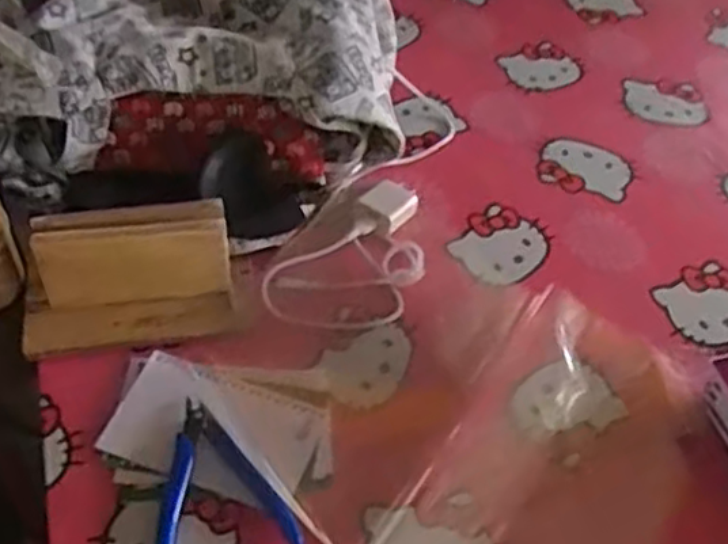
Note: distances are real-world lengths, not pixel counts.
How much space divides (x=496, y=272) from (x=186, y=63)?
0.970 feet

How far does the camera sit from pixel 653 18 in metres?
0.94

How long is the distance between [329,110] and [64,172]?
212 mm

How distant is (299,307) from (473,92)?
0.32m

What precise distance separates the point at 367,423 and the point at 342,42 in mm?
302

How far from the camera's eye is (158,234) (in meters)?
0.58

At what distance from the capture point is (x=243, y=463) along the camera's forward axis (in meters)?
0.54

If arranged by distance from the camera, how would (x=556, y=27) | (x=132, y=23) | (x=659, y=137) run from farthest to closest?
(x=556, y=27), (x=659, y=137), (x=132, y=23)

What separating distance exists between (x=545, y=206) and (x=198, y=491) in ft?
1.22

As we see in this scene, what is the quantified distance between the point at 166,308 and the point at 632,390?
0.34 m

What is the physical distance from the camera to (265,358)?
598mm

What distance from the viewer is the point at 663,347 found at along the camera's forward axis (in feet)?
2.04

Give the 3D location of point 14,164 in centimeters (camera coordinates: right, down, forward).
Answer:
(-27.5, -8.4, 68.2)

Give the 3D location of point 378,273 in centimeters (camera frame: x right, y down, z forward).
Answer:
(1.1, 0.1, 64.4)

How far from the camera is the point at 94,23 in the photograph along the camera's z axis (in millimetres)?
685

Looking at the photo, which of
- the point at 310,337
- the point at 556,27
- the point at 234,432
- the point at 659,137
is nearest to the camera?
the point at 234,432

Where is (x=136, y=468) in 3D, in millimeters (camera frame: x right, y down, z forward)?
(-143, 124, 540)

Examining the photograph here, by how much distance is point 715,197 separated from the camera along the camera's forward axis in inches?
29.14

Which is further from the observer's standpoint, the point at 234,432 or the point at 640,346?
the point at 640,346

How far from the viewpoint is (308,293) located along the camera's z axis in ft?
2.07

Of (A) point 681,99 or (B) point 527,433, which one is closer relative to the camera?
(B) point 527,433

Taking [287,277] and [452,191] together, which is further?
[452,191]

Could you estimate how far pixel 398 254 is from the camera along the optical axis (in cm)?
64.8
